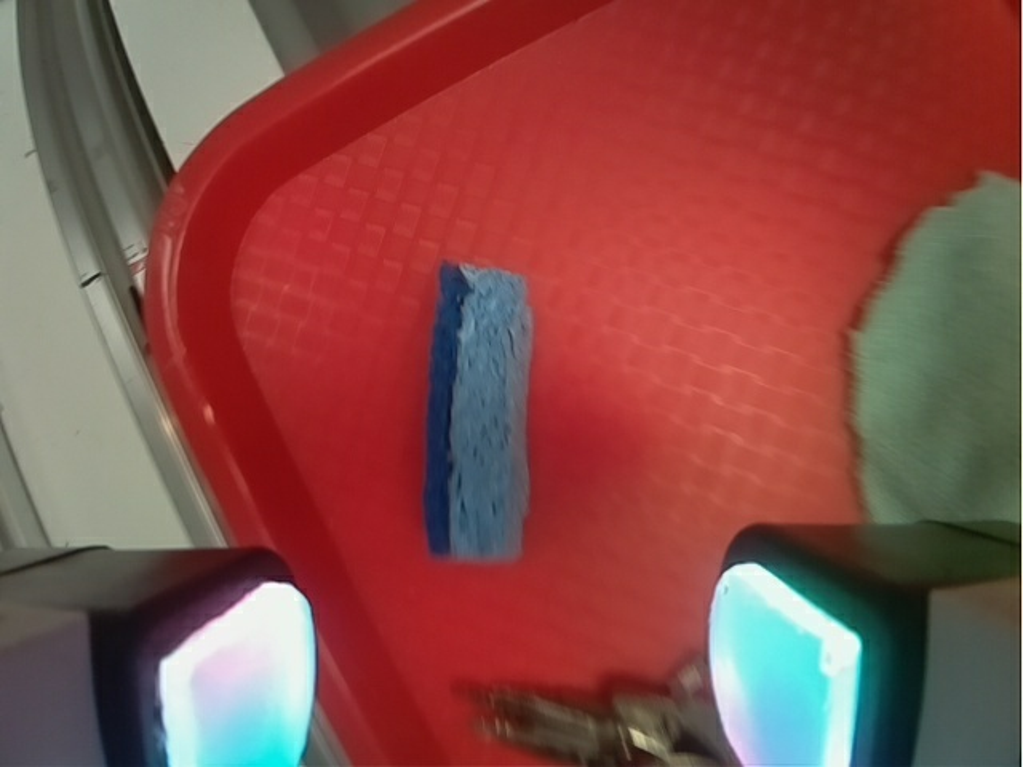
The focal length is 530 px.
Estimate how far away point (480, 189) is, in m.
0.145
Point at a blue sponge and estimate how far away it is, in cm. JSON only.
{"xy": [477, 409], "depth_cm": 11.9}
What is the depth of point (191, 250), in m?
0.143
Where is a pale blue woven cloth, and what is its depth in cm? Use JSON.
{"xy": [943, 368], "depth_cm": 12.2}
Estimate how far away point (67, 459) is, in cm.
16.3
